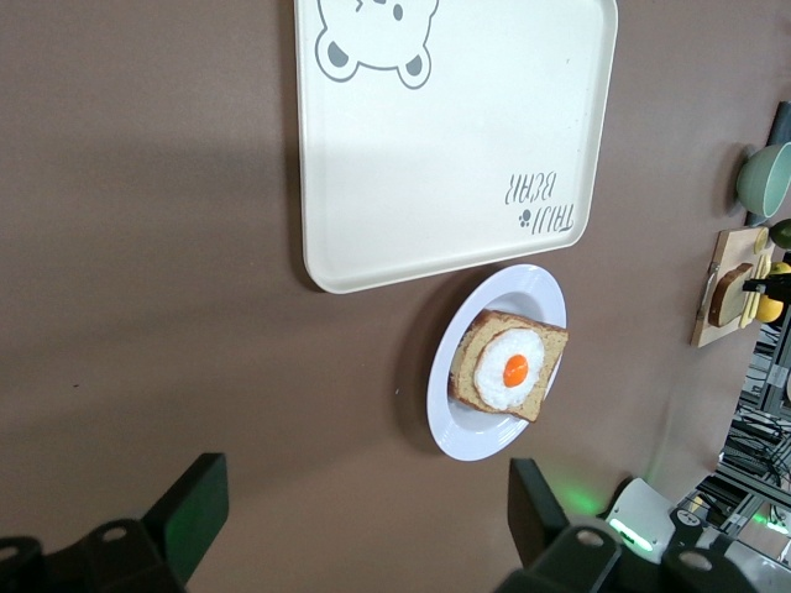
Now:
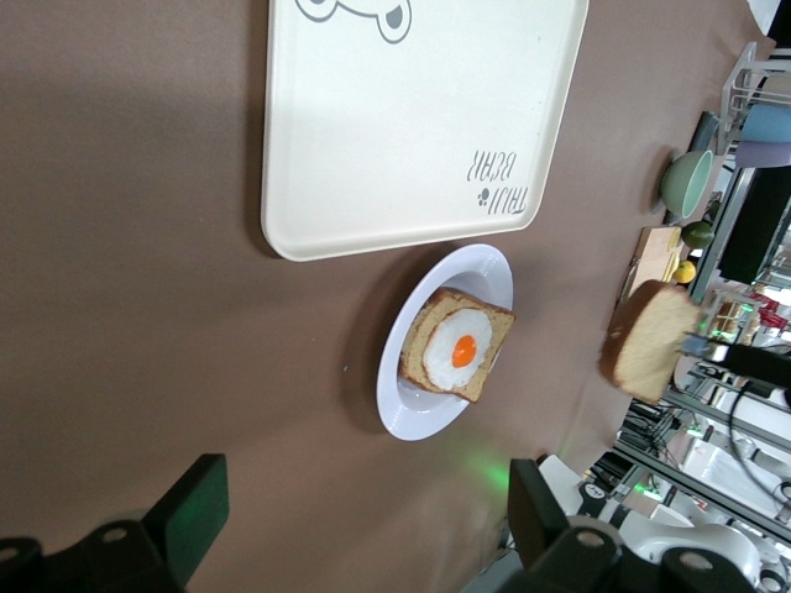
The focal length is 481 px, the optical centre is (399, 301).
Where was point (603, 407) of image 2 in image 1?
[697, 426]
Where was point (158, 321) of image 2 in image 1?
[220, 354]
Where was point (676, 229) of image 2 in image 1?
[762, 229]
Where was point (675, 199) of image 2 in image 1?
[753, 198]
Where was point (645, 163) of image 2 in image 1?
[712, 165]
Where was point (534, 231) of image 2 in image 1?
[585, 246]
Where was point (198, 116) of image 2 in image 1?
[243, 176]
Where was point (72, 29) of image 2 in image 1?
[139, 122]
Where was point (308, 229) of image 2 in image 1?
[348, 263]
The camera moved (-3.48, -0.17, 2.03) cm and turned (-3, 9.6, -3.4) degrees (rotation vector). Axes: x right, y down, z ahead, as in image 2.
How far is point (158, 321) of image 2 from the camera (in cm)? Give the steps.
Match in image 1: (220, 354)
Lens distortion: small
With the camera's turn undone = (220, 354) rotated by (3, -9.6, 3.4) degrees = (120, 318)
Shift in x = 120 − 158 = -38 px
Pixels from centre = 120 − 399 = -279 px
Depth = (focal length × move right − pixels from centre × move ahead) / shift = (481 × (-3.48) − (-279) × 2.03) / (-38) = (-1673.88 − (-566.37)) / (-38) = -1107.51 / (-38) = 29.1 cm
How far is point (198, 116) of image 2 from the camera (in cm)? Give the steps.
Match in image 1: (243, 176)
Lens distortion: small
With the camera's turn undone = (243, 176) rotated by (3, -9.6, 3.4) degrees = (154, 126)
Shift in x = 154 − 198 = -44 px
Pixels from centre = 154 − 399 = -245 px
Depth = (focal length × move right − pixels from centre × move ahead) / shift = (481 × (-3.48) − (-245) × 2.03) / (-44) = (-1673.88 − (-497.35)) / (-44) = -1176.53 / (-44) = 26.7 cm
